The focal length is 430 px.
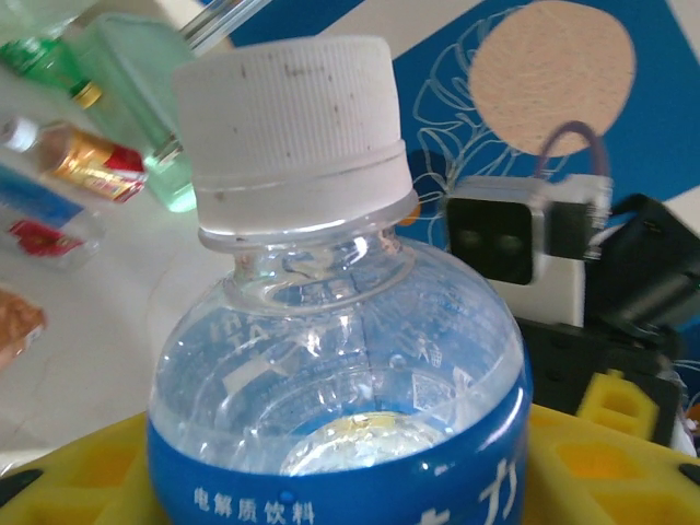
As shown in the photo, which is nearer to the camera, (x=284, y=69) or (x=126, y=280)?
(x=284, y=69)

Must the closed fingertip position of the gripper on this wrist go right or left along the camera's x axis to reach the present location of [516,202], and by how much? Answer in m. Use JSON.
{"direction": "right", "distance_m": 0.064}

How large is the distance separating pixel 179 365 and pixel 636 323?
229 millimetres

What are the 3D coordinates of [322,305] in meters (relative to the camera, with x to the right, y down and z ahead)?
(-0.005, 0.007, 0.072)

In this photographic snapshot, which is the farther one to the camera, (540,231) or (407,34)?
(407,34)

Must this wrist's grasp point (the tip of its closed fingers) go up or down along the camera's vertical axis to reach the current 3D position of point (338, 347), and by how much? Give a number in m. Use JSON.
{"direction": "up", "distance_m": 0.021}

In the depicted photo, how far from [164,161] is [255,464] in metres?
0.567

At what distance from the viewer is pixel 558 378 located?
181mm

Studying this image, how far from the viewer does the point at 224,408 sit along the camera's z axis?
0.065 meters

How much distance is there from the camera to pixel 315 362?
6.7 cm

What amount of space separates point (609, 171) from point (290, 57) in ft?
2.422

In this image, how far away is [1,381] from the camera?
320 mm

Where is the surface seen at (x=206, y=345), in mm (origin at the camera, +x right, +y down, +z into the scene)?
(-25, 14, 74)

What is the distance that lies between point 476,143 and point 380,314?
700 mm

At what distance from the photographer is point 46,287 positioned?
386 millimetres

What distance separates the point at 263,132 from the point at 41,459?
0.204ft

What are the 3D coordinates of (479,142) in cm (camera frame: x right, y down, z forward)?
(21.3, -19.7, 70.7)

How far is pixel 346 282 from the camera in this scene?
0.245 feet

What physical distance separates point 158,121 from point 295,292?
545 mm

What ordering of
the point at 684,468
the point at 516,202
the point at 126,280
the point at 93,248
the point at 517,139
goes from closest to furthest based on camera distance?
the point at 684,468 → the point at 516,202 → the point at 93,248 → the point at 126,280 → the point at 517,139

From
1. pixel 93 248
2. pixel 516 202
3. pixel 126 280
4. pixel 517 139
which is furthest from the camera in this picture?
pixel 517 139

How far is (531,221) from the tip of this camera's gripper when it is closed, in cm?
11.4

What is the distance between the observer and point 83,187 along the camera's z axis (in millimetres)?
461

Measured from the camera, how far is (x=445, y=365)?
0.067 meters

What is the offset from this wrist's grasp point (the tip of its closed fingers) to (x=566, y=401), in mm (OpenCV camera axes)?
(89, 24, 85)

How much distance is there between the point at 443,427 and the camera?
61 mm

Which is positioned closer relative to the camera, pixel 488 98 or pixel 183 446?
pixel 183 446
